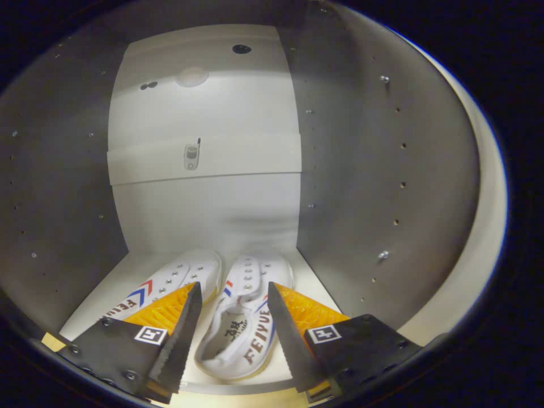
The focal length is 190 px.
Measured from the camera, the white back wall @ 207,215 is two hundred seventy-six millimetres away.
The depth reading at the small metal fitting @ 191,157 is two hundred fifty millimetres.
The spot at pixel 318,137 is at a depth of two hundred fourteen millimetres.
